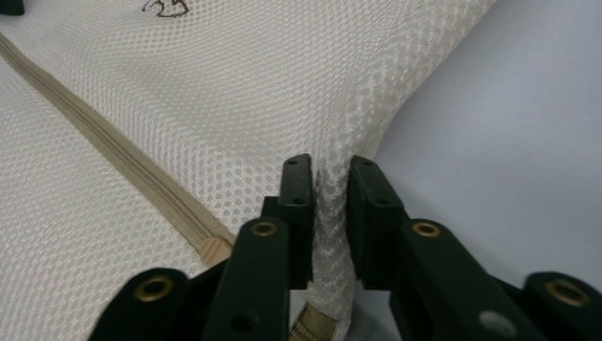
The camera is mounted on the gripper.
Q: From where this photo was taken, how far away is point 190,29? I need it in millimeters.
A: ~206mm
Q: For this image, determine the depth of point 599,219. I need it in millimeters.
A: ~110mm
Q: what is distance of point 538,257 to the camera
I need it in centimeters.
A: ~11.2cm
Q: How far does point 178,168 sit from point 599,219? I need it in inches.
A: ~7.1in
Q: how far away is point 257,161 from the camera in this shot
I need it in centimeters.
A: ~15.2cm
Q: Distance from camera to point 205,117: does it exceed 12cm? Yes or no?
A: yes
